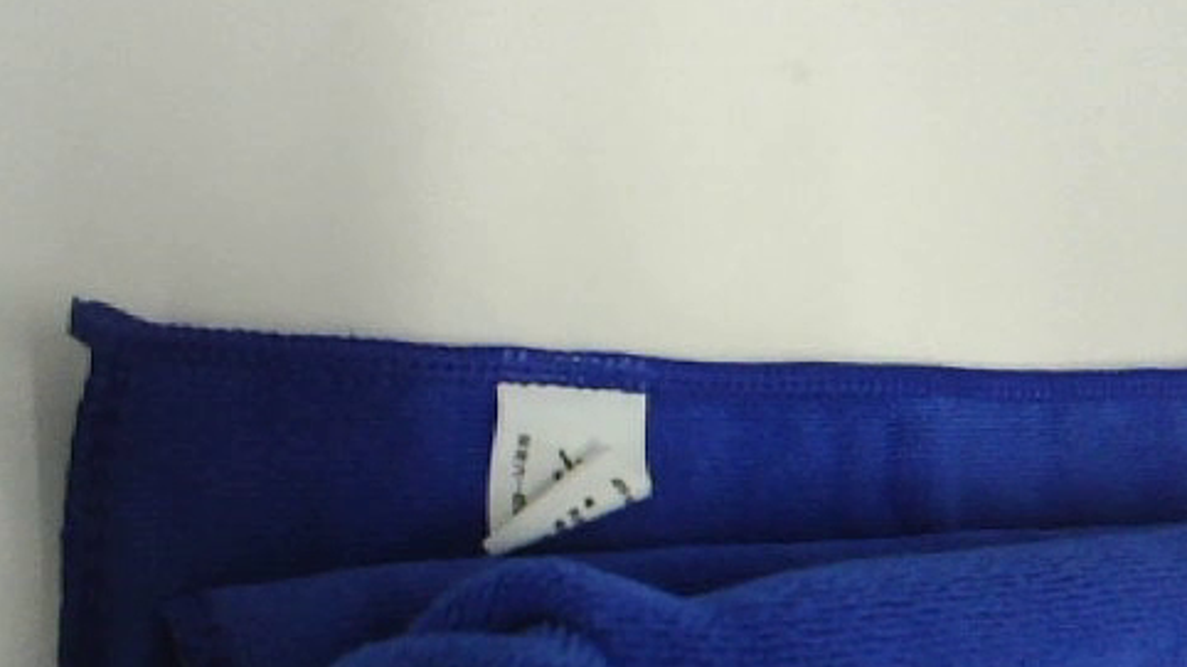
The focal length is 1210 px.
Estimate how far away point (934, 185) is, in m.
0.223
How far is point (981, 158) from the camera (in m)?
0.229
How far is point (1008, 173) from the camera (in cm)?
23.1
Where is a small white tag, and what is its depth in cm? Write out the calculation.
Pixel: (562, 466)
Endpoints: (490, 467), (650, 477)
Size in pixels = √((650 − 490)² + (477 − 467)²) = 160 px
Physical size ≈ 2.5 cm
Depth = focal length × physical size ÷ size in pixels = 1210 × 2.5 ÷ 160 = 18.9 cm
